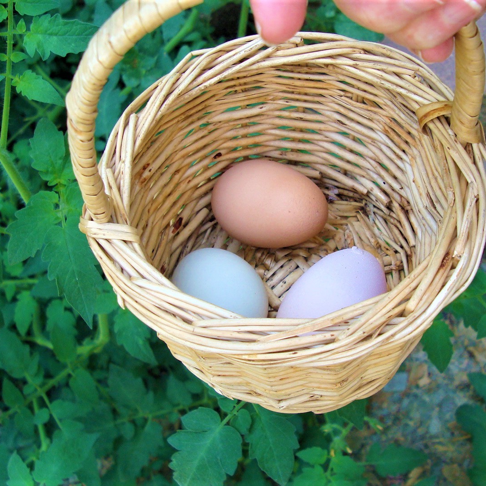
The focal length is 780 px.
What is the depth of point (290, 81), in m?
0.349
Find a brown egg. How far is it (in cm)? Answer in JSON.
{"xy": [268, 204], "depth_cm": 35.2}
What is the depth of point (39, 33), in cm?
30.9
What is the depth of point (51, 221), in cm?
29.9
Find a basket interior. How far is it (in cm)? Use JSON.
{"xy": [300, 133], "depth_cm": 37.1}
